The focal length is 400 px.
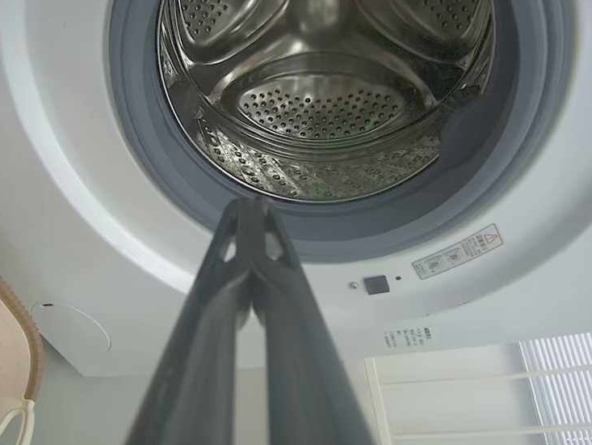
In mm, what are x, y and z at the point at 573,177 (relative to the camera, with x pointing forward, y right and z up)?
(331, 219, 36)

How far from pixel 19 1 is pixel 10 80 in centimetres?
6.4

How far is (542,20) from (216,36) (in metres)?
0.519

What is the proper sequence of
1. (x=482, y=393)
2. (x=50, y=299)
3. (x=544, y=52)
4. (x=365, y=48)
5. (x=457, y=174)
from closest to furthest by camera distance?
(x=544, y=52), (x=457, y=174), (x=50, y=299), (x=365, y=48), (x=482, y=393)

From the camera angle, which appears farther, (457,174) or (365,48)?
(365,48)

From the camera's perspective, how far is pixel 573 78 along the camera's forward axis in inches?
11.27

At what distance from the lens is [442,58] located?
629 millimetres

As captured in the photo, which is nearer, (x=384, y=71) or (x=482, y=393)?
(x=384, y=71)

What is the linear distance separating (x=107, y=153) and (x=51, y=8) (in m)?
0.129

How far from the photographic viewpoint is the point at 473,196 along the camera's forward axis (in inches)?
13.84

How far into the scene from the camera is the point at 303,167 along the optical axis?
2.428 ft

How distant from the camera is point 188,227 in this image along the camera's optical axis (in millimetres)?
405

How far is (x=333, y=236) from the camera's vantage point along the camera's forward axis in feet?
1.333

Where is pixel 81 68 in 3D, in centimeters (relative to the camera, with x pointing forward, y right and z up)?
(30.7, -17.8, 12.8)

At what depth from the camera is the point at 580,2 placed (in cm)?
25.5

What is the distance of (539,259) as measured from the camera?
0.370 m

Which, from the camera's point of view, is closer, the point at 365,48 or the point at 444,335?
the point at 444,335

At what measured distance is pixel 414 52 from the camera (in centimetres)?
63.9

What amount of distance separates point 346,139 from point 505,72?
1.564 feet

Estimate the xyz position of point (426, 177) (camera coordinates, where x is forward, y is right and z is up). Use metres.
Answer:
(0.404, 0.127, 0.044)

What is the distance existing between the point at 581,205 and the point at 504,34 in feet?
0.511

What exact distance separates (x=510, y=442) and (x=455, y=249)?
2.062 metres

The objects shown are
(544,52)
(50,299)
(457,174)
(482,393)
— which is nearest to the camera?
(544,52)
